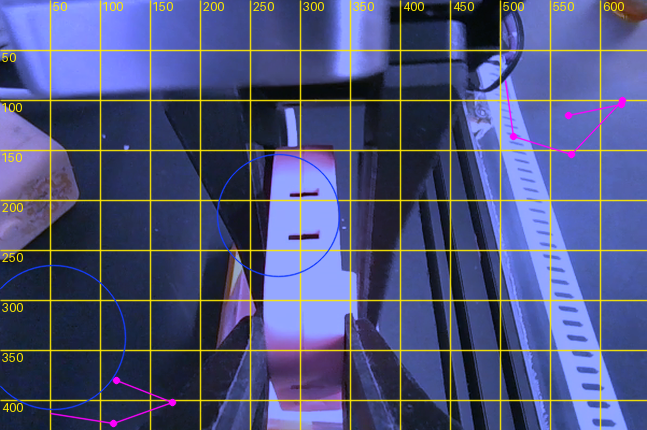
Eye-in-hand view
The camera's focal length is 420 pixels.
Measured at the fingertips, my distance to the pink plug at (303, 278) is 1.8 centimetres.
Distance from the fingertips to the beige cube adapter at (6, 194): 18.0 centimetres.
